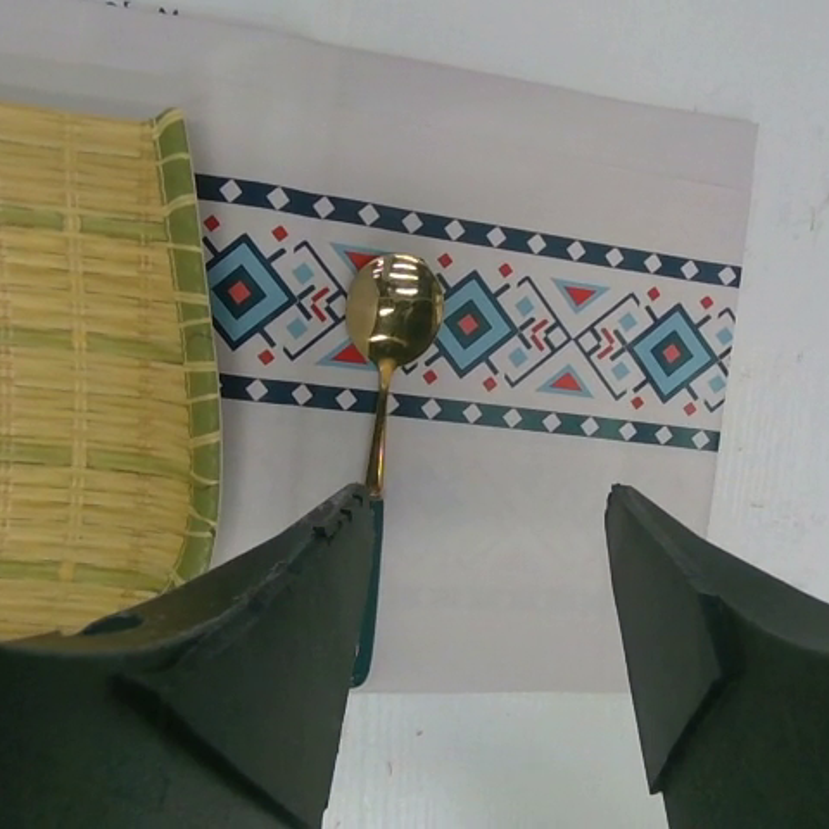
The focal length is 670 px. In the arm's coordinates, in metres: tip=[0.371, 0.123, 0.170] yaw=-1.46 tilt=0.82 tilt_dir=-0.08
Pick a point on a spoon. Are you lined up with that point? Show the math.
Spoon: pixel (396, 297)
Spot straight below the gripper: (424, 432)
Error right in the image ≈ -0.014 m
Error up in the image ≈ 0.056 m
Image right, in the arm's axes = (cos(yaw), sin(yaw)) = (cos(-1.46), sin(-1.46)) = (0.111, -0.994)
Image up, in the arm's axes = (-sin(yaw), cos(yaw)) = (0.994, 0.111)
Move = error right × image right + error up × image up = -0.014 × (0.111, -0.994) + 0.056 × (0.994, 0.111) = (0.054, 0.020) m
Target = tip + move = (0.371, 0.123) + (0.054, 0.020) = (0.425, 0.143) m
Length of the move = √(0.054² + 0.020²) = 0.058 m
Lined up (within 0.02 m)? 0.058 ≥ 0.02, so no
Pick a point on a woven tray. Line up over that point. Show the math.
Woven tray: pixel (82, 439)
Spot straight below the gripper: (424, 432)
Error right in the image ≈ -0.135 m
Error up in the image ≈ 0.001 m
Image right, in the arm's axes = (cos(yaw), sin(yaw)) = (cos(-1.46), sin(-1.46)) = (0.111, -0.994)
Image up, in the arm's axes = (-sin(yaw), cos(yaw)) = (0.994, 0.111)
Move = error right × image right + error up × image up = -0.135 × (0.111, -0.994) + 0.001 × (0.994, 0.111) = (-0.014, 0.134) m
Target = tip + move = (0.371, 0.123) + (-0.014, 0.134) = (0.357, 0.257) m
Length of the move = √((-0.014)² + 0.134²) = 0.135 m
Lined up to begin with (within 0.02 m)? 0.135 ≥ 0.02, so no
